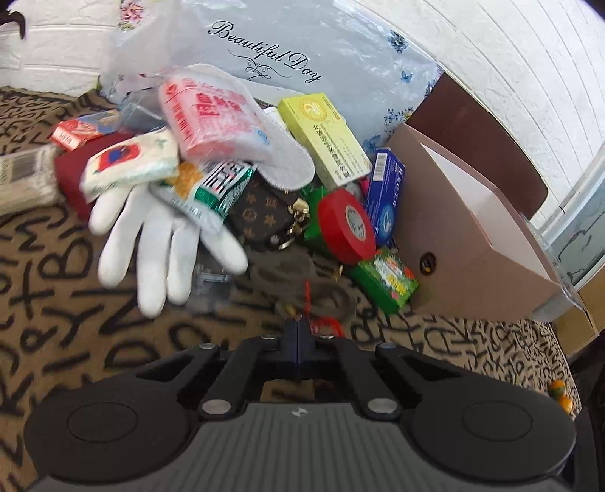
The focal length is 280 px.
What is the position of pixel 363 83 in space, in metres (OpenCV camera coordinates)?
(0.094, -0.248, 0.340)

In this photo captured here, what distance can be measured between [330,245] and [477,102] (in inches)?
15.47

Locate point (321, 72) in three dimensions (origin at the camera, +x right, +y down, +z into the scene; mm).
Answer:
(32, -255, 328)

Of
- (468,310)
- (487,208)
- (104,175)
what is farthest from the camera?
(487,208)

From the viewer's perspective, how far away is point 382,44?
296 millimetres

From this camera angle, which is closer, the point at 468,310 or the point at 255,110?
the point at 255,110

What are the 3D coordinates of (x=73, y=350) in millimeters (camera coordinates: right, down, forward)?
(-132, 55, 120)

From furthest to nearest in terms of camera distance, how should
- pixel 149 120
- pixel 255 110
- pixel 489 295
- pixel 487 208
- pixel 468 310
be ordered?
pixel 487 208
pixel 468 310
pixel 489 295
pixel 255 110
pixel 149 120

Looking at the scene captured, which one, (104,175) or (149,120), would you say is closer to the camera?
(104,175)

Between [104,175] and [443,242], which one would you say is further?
[443,242]

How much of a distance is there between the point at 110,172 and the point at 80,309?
92 mm

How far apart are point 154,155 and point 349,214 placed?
0.578 feet

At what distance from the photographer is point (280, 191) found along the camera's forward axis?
0.25m

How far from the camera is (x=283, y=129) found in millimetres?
265

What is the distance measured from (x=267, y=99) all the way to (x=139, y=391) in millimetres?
328

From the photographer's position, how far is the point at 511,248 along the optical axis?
0.42 metres

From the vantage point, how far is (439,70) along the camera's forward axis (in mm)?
322

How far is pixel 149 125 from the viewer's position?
19.5 centimetres

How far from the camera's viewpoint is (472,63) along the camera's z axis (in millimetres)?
331

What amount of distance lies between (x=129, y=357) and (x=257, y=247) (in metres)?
0.14

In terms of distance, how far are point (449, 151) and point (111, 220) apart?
0.49 m

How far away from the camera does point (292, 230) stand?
0.823 ft

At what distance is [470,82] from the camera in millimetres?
359
